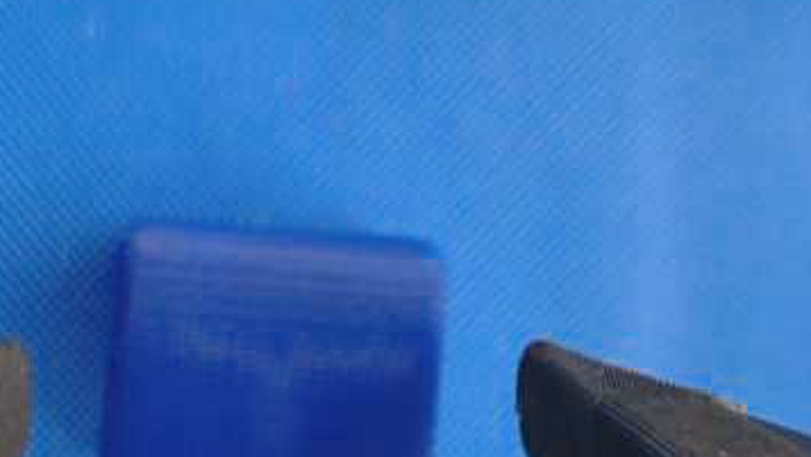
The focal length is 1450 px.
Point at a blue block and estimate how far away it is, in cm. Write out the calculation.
Location: (271, 383)
Opposite edges: (105, 376), (436, 397)
Size in the image = sqrt((436 - 105)^2 + (397 - 376)^2) = 332 px
Real size ≈ 4.0 cm
Distance = focal length * real size / size in the image = 1450 * 4.0 / 332 = 17.5 cm
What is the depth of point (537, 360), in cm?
15.7
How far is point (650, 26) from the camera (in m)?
0.218
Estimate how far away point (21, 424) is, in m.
0.165
